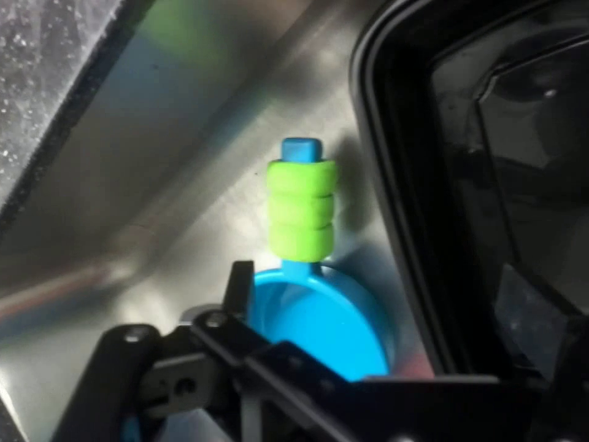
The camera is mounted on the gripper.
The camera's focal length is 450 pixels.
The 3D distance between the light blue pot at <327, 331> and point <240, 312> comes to 157 mm.
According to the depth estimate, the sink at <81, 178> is 213 mm from the camera.
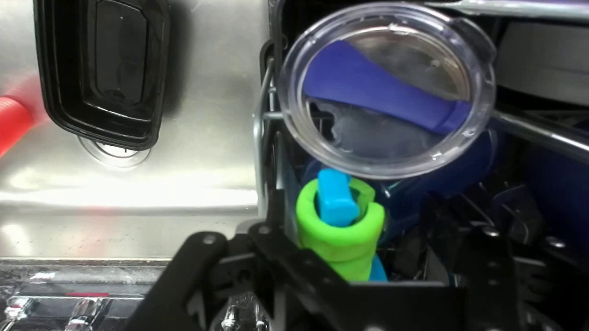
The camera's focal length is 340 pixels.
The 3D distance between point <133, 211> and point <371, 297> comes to 574 mm.
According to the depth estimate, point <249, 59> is 460 mm from the camera.
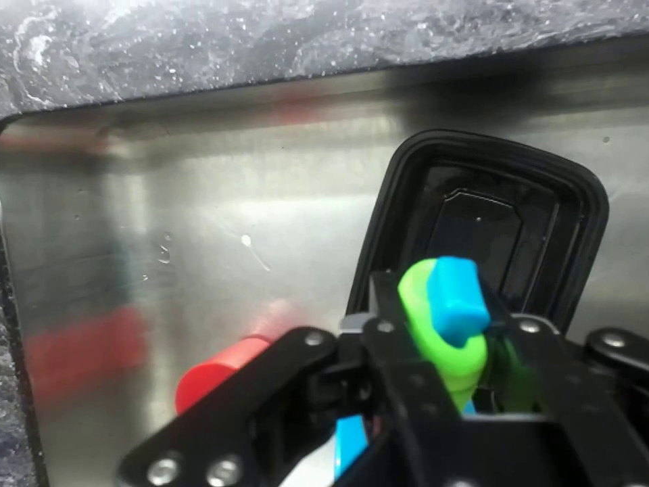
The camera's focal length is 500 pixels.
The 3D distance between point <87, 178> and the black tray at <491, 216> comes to 331 mm.
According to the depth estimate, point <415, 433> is 81 mm from the camera.
